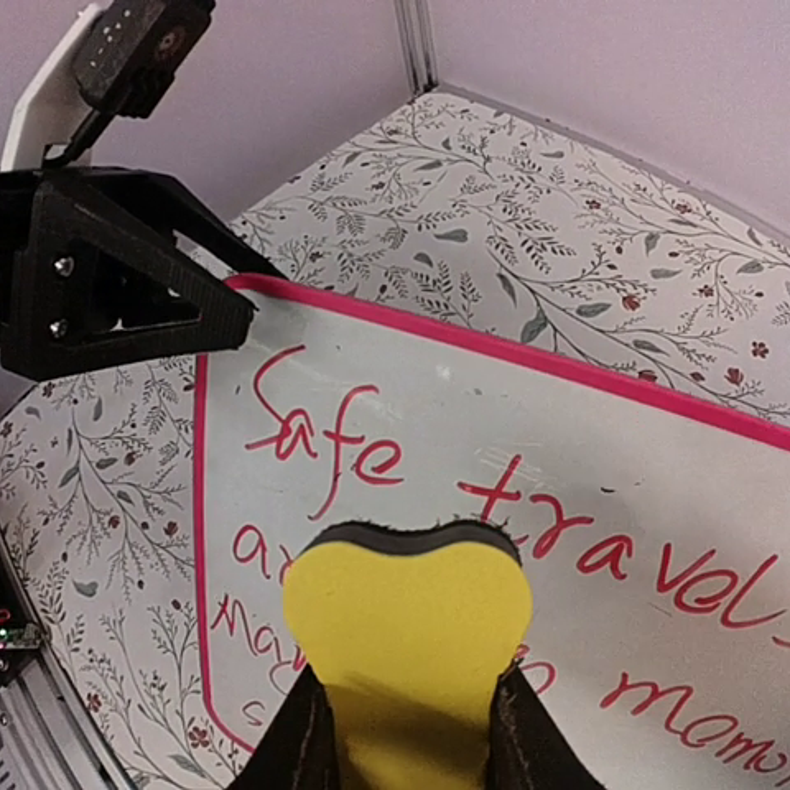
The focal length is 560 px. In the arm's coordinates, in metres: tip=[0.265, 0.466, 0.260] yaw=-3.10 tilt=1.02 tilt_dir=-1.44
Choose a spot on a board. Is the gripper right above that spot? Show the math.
Board: at (728, 634)
Where the gripper would land: (411, 679)
Gap right in the picture ≈ 0.094 m
Gap up in the picture ≈ 0.008 m
Picture right, in the arm's axes = (cos(yaw), sin(yaw)) = (cos(-3.10), sin(-3.10)) = (-0.999, -0.042)
Picture up, in the arm's axes = (-sin(yaw), cos(yaw)) = (0.042, -0.999)
Move = gap right × picture right + gap up × picture up = 0.094 × (-0.999, -0.042) + 0.008 × (0.042, -0.999) = (-0.094, -0.012) m
Target = tip + move = (0.265, 0.466) + (-0.094, -0.012) = (0.171, 0.454) m
Distance to move = √((-0.094)² + (-0.012)²) = 0.095 m
Lined up (within 0.02 m)? 0.095 ≥ 0.02, so no
